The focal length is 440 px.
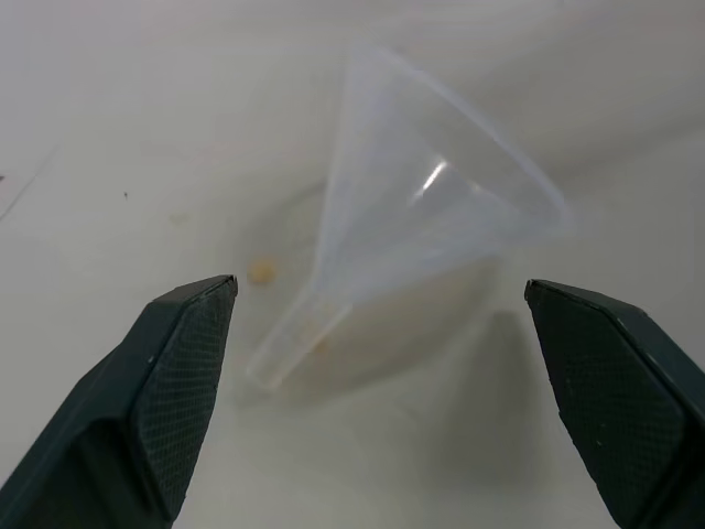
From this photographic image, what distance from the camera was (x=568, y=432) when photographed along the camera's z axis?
0.083 metres

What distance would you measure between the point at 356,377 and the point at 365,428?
0.012 metres

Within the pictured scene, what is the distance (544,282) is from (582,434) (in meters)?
0.033

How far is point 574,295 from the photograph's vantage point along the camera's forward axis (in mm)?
83

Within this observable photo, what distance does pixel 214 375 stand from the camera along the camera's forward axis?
0.088 metres

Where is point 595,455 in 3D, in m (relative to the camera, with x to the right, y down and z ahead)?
(0.042, 0.032, 0.073)

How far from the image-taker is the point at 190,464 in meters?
0.073

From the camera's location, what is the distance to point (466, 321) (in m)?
0.107

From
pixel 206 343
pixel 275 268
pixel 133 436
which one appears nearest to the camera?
pixel 133 436

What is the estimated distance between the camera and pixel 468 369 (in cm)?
10.3

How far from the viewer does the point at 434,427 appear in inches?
3.91

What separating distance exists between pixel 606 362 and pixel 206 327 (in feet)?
0.232

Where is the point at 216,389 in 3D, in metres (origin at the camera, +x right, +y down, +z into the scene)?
(-0.027, 0.025, 0.089)

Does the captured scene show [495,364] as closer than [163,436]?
No

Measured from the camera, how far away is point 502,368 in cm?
10.2

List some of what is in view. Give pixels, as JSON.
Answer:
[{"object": "clear funnel", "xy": [431, 204]}]

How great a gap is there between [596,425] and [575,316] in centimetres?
1.9

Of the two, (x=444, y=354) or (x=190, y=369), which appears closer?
(x=190, y=369)
